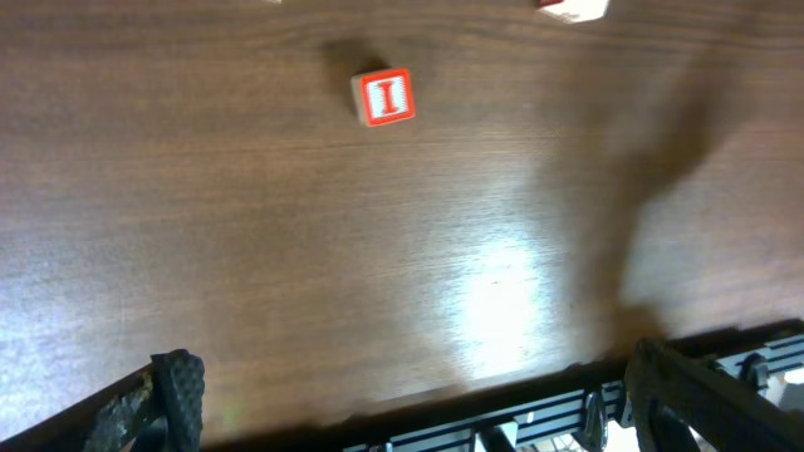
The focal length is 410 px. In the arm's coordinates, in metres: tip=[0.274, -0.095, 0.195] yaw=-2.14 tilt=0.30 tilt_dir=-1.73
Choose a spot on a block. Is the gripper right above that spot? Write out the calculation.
Block: at (381, 88)
Spot straight below the gripper: (320, 179)
Error right in the image ~ 0.036 m
Error up in the image ~ 0.060 m
Image right, in the arm's axes = (cos(yaw), sin(yaw)) = (cos(-2.14), sin(-2.14)) = (-0.539, -0.842)
Image up, in the arm's axes = (-sin(yaw), cos(yaw)) = (0.842, -0.539)
Move = error right * image right + error up * image up = 0.036 * (-0.539, -0.842) + 0.060 * (0.842, -0.539) = (0.031, -0.063) m
Target = tip + move = (0.274, -0.095) + (0.031, -0.063) = (0.305, -0.158) m
Length of the move = sqrt(0.031**2 + (-0.063)**2) = 0.070 m
Lined up (within 0.02 m)? 0.070 >= 0.02, so no
